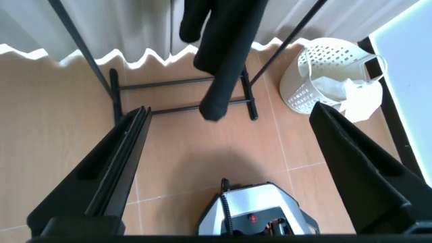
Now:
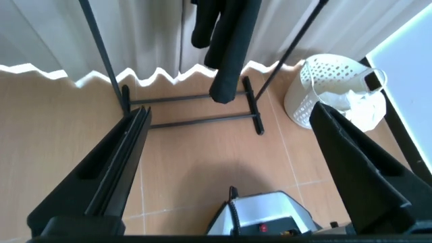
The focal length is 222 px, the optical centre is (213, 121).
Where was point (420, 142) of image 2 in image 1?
[410, 128]
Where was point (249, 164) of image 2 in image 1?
[241, 150]
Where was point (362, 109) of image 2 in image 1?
[357, 99]
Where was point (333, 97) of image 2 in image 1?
[330, 83]
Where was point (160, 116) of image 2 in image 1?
[152, 103]
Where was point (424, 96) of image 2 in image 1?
[422, 83]
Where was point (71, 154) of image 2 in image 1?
[61, 143]
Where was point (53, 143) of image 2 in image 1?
[41, 131]
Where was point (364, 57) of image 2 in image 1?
[366, 37]
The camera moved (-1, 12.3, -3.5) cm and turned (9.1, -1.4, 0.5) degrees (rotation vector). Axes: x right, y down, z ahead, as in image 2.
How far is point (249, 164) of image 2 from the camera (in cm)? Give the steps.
Match in image 1: (241, 150)
Lens distortion: small
With the camera's turn undone = (241, 150) rotated by (-9.1, 1.4, -0.5) degrees = (248, 187)
Parallax in y = 187 - 164 = 23 px
Pixels from centre = 187 - 121 = 66 px
Depth = (focal length × move down - pixels from centre × move ahead) / parallax = (222 × 12.3 - 66 × (-3.5)) / 23 = (2730.6 - (-231)) / 23 = 2961.6 / 23 = 128.8 cm
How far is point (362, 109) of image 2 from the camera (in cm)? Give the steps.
Match in image 1: (357, 99)
Lens distortion: small
With the camera's turn undone = (357, 99) rotated by (-9.1, 1.4, -0.5) degrees = (364, 133)
Parallax in y = 133 - 109 = 24 px
Pixels from centre = 133 - 121 = 12 px
Depth = (focal length × move down - pixels from centre × move ahead) / parallax = (222 × 12.3 - 12 × (-3.5)) / 24 = (2730.6 - (-42)) / 24 = 2772.6 / 24 = 115.5 cm
